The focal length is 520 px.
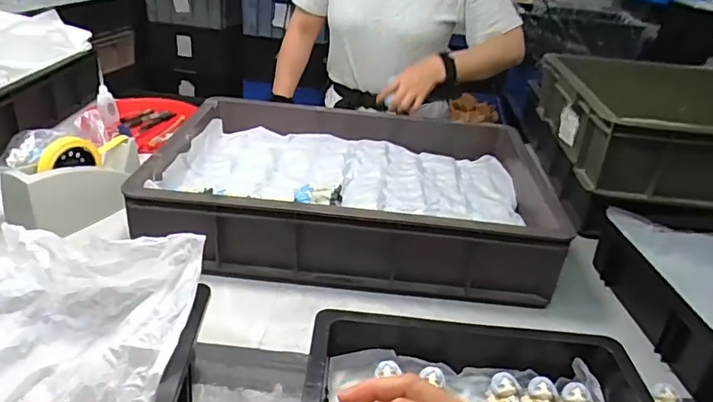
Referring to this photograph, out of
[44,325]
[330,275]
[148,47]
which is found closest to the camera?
[44,325]

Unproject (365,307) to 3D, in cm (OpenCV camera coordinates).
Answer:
(1.1, 12.8, 63.2)

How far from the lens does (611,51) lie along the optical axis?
138.0 centimetres

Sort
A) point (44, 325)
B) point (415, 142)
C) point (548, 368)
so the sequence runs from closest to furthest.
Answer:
point (44, 325)
point (548, 368)
point (415, 142)

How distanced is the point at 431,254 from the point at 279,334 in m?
0.208

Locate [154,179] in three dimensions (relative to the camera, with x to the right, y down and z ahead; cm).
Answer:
(-25.9, -2.7, 66.9)

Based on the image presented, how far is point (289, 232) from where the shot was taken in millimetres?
639

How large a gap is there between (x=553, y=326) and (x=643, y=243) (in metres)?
0.164

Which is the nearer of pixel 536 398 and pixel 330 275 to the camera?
pixel 536 398

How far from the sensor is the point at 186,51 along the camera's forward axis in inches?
77.56

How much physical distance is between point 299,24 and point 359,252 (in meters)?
0.613

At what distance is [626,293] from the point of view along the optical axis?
2.013 ft

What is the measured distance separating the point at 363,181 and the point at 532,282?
0.289 m

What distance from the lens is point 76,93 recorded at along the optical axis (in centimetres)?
103.0

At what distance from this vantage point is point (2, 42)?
3.290 ft

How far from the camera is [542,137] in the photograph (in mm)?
909

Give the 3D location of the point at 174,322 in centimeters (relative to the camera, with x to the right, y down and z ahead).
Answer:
(-15.7, 10.4, 45.1)

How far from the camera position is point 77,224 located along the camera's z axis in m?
0.709

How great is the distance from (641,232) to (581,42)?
1.025 m

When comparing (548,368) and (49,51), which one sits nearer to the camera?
(548,368)

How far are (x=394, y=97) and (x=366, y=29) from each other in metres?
0.165

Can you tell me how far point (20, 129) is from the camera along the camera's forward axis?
0.887 meters

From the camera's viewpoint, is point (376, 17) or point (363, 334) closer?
point (363, 334)
